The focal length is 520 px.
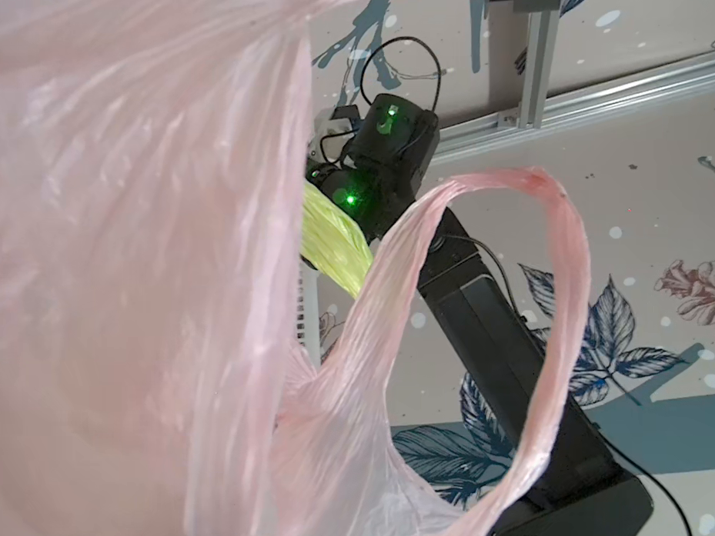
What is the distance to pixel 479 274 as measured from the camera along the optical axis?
44.6 centimetres

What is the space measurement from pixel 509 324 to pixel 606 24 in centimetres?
55.5

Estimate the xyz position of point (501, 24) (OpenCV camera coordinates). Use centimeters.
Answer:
(18.4, -31.2, 79.0)

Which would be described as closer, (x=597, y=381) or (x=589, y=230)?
(x=597, y=381)

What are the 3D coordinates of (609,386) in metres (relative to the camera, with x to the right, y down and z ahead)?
(0.328, 0.153, 0.826)

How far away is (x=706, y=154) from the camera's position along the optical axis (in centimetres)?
88.8

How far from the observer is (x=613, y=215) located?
88.9 cm

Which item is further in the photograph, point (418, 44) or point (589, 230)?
point (589, 230)

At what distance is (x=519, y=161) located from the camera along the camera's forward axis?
3.086 feet

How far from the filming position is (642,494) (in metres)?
0.392

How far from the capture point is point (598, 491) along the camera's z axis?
39.4 centimetres

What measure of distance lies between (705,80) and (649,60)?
0.255ft

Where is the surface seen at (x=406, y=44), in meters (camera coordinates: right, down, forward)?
(0.061, -0.300, 0.792)

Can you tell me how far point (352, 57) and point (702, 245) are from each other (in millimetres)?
537

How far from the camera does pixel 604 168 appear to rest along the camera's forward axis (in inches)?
35.90

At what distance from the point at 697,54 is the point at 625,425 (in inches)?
20.13

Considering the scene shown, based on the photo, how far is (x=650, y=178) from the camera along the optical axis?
894 millimetres

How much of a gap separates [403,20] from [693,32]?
15.82 inches

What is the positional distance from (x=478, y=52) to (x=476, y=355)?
53.9cm

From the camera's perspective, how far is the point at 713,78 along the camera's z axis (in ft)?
2.971
